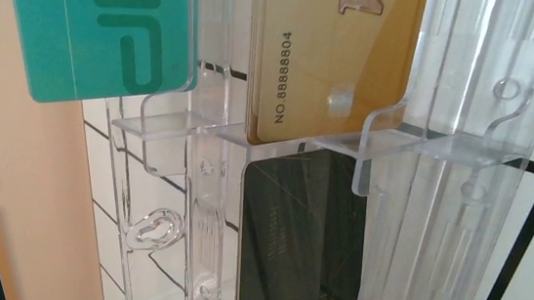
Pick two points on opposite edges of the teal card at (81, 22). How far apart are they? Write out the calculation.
Real size ≈ 5.2 cm
Edges: (18, 23), (194, 21)
Size in pixels = √((194 - 18)² + (23 - 21)²) = 176 px
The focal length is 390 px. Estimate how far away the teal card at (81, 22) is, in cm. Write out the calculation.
Depth = focal length × real size / size in pixels = 390 × 5.2 / 176 = 11.5 cm
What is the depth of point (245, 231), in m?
0.122
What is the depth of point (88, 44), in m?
0.117
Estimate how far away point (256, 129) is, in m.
0.111
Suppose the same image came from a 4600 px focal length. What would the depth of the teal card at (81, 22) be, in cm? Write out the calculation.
Depth = focal length × real size / size in pixels = 4600 × 5.2 / 176 = 135.9 cm
